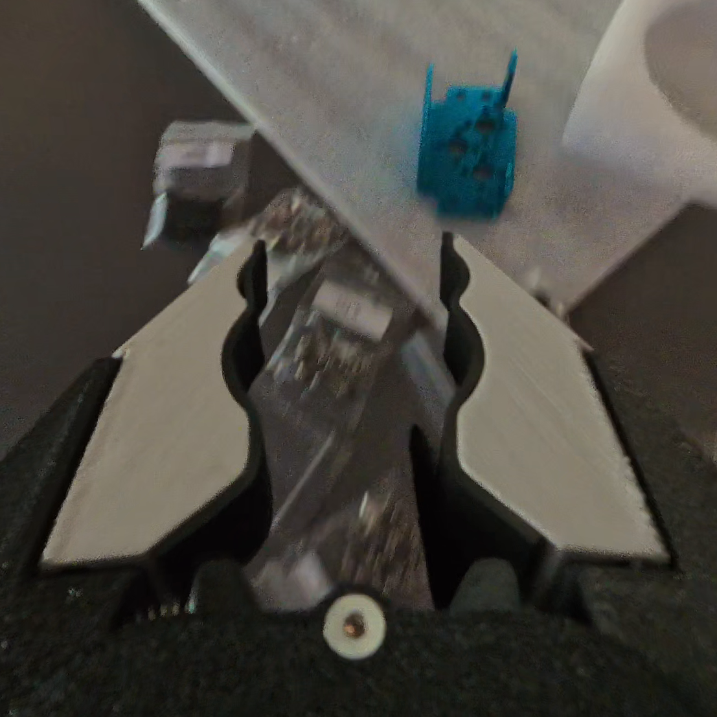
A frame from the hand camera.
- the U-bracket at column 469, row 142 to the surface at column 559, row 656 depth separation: 5.8 inches.
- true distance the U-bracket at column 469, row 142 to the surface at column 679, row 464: 6.4 inches.
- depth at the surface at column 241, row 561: 3.1 inches.
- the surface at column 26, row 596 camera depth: 2.4 inches.
